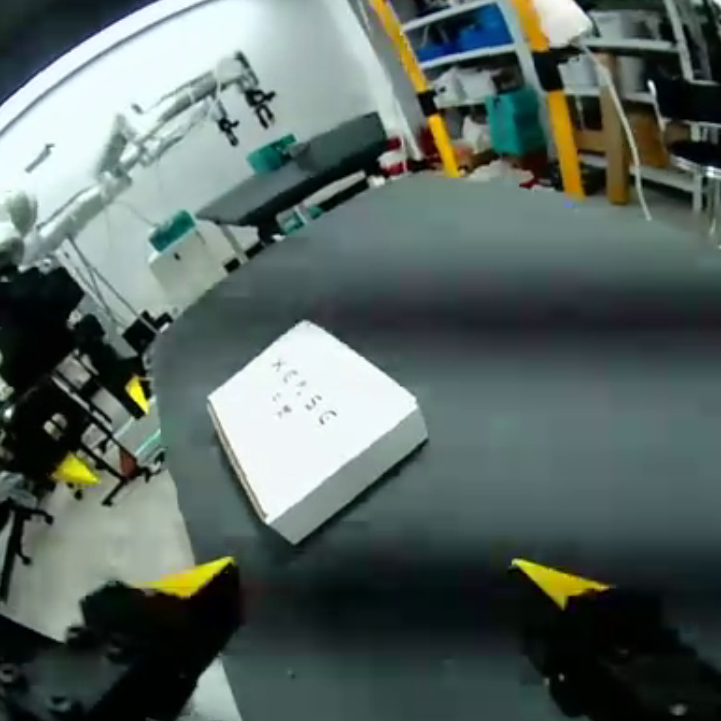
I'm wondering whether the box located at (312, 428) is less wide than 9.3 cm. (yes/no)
no
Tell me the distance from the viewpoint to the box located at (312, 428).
0.317 m
